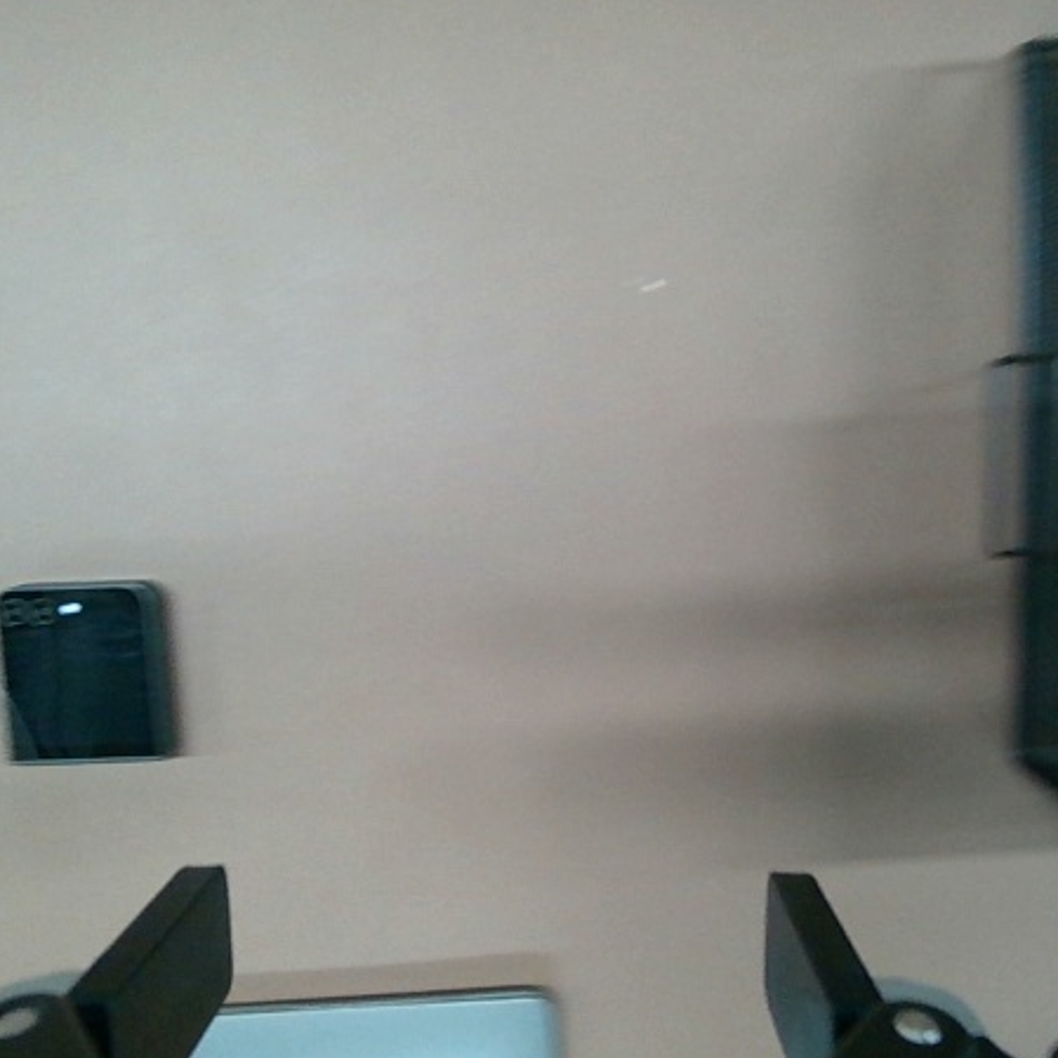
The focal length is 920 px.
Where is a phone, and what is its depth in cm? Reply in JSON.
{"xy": [81, 644], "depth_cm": 42.0}
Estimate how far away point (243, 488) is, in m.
0.419
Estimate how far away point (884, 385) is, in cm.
41.5
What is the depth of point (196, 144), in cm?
39.9
